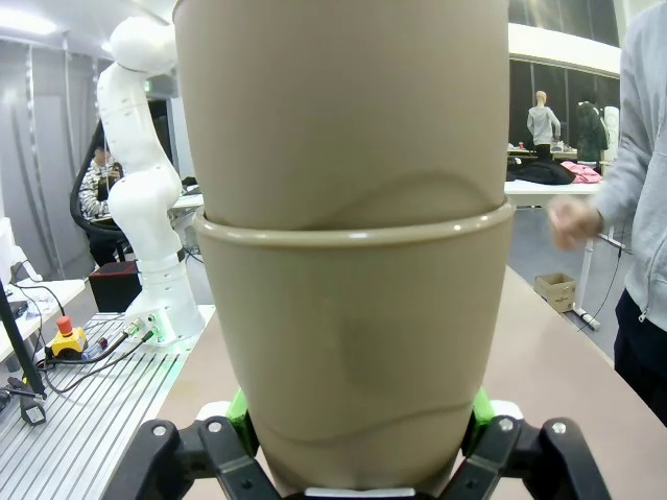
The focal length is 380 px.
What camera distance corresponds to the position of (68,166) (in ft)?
11.366

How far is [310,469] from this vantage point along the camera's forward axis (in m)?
0.086

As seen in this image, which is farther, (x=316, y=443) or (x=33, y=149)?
(x=33, y=149)

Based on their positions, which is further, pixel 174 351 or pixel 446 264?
pixel 174 351

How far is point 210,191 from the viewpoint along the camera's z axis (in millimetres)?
71

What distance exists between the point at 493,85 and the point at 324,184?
0.123ft

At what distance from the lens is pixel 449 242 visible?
0.208ft

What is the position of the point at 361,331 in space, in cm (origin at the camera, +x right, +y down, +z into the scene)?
(0.5, 1.5, 6.8)

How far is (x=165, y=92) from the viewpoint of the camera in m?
5.755

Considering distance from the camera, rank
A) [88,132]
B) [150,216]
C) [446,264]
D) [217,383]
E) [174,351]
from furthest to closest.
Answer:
1. [88,132]
2. [174,351]
3. [150,216]
4. [217,383]
5. [446,264]

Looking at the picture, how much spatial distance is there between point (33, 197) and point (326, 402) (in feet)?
13.892

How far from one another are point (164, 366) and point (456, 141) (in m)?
0.835

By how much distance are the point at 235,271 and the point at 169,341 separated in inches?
33.62

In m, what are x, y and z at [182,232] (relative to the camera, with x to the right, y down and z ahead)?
(-1.098, -0.134, 2.576)

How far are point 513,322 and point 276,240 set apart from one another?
0.585 m

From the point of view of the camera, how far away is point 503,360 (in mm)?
462

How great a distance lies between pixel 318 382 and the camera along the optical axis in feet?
0.241

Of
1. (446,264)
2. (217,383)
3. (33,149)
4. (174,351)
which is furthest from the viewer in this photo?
(33,149)

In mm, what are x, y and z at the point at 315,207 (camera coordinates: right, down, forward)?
(-3, -7, 63)

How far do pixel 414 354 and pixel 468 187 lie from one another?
34 mm

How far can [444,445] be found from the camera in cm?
8.7

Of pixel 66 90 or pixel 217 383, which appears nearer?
pixel 217 383

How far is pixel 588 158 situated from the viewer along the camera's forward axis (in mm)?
4078
